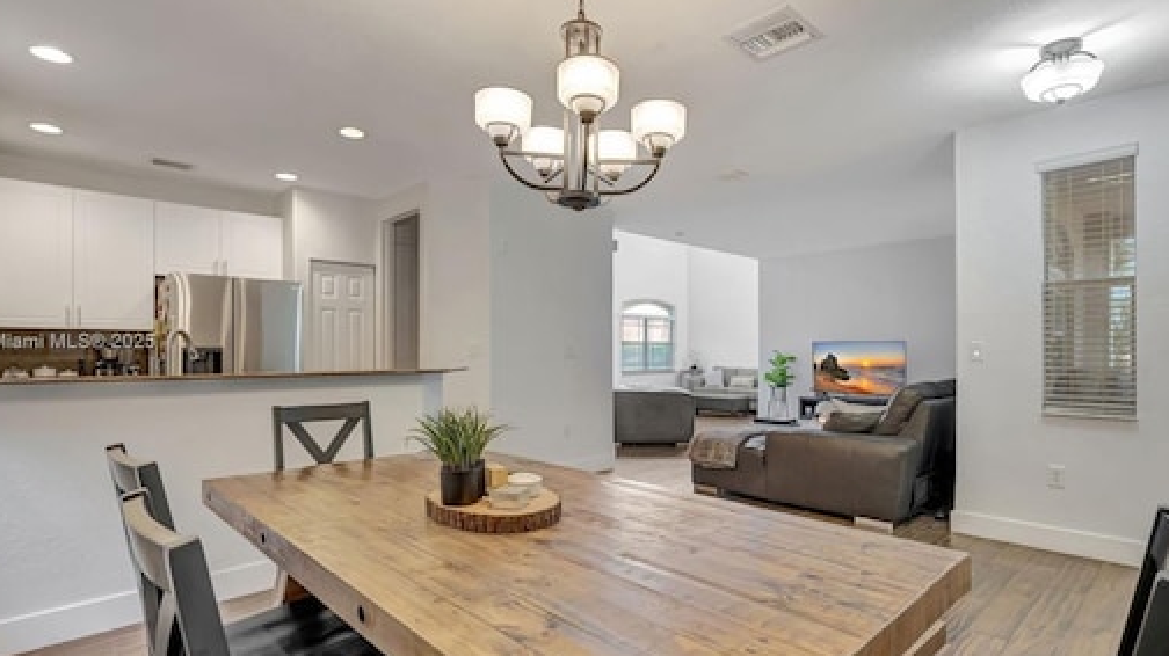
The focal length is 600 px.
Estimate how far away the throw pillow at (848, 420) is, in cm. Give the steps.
Opposite edges: (824, 421), (878, 421)
Actual size ≈ 38.2 cm
Apparent size = 878 - 824 = 54 px
Distance = focal length × actual size / apparent size = 600 × 38.2 / 54 = 424.4 cm
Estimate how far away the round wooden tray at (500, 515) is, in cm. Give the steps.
Opposite edges: (426, 515), (562, 508)
Actual size ≈ 31.9 cm
Apparent size = √((562 - 426)² + (515 - 508)²) = 136 px
Distance = focal length × actual size / apparent size = 600 × 31.9 / 136 = 140.7 cm
